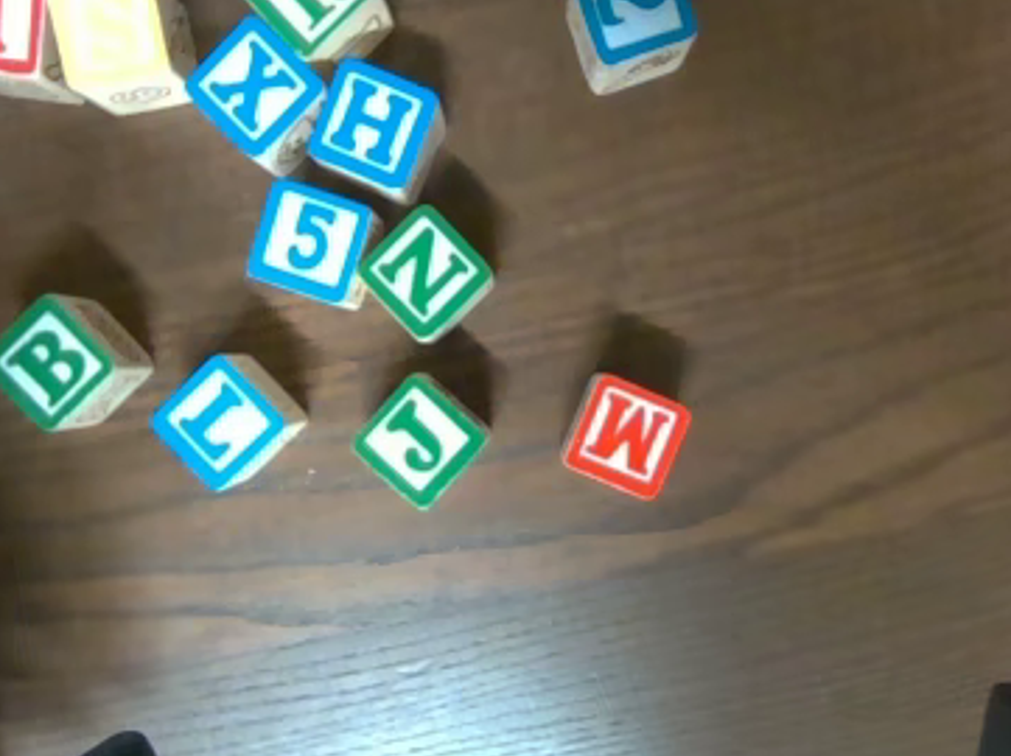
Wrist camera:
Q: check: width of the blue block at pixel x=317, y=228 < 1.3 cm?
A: Nope.
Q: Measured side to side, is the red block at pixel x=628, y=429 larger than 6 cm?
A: Nope.
